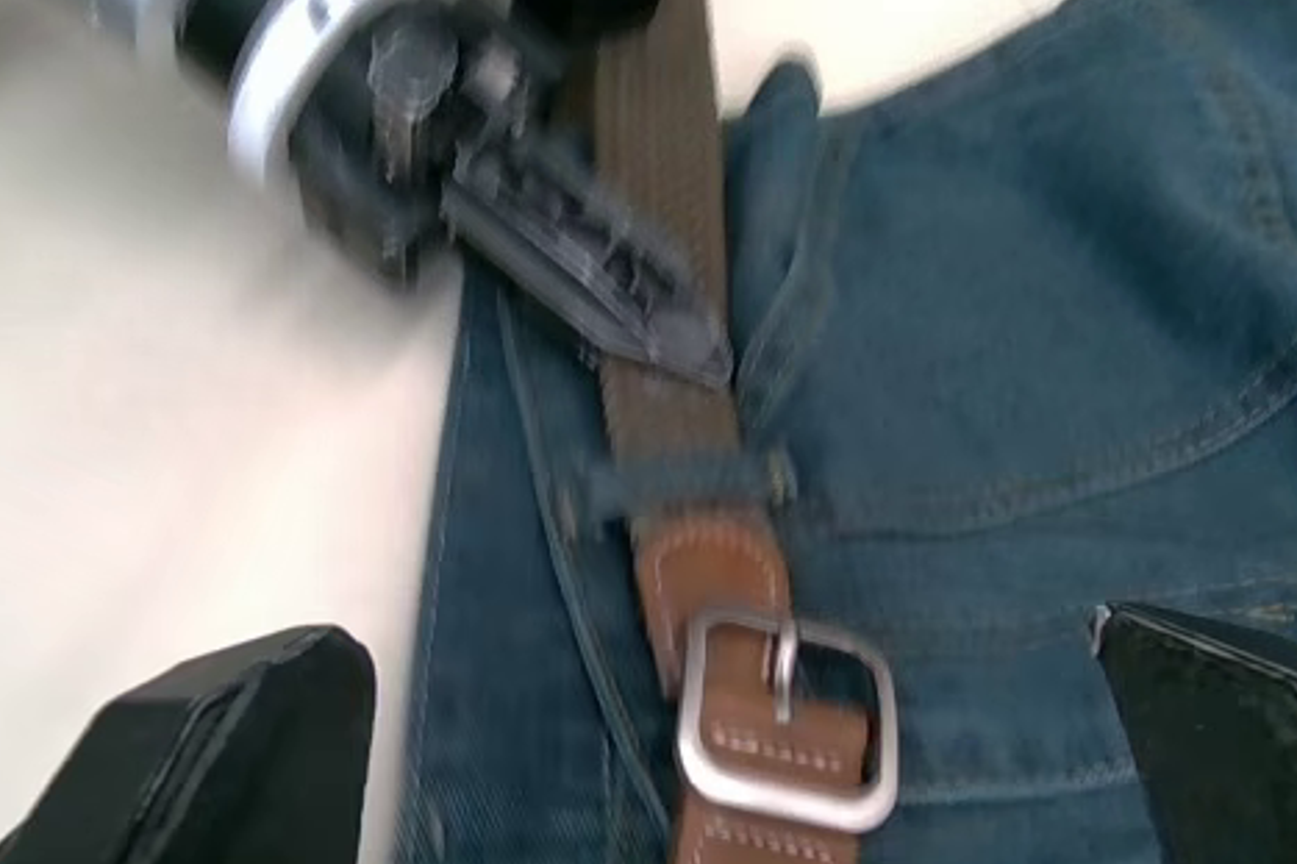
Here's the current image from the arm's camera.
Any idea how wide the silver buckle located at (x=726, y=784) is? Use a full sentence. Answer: From the image, the width of the silver buckle located at (x=726, y=784) is estimated at 41 millimeters.
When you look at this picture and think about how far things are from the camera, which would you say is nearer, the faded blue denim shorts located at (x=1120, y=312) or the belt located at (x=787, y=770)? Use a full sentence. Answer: The faded blue denim shorts located at (x=1120, y=312) and the belt located at (x=787, y=770) differ in depth, and the closer of them is the belt.
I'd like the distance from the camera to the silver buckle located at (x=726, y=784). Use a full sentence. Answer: Measured from the camera, the silver buckle located at (x=726, y=784) is 189 millimeters away.
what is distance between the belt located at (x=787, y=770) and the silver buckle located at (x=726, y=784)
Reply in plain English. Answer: Straight-line distance, the belt located at (x=787, y=770) to the silver buckle located at (x=726, y=784): 13 millimeters.
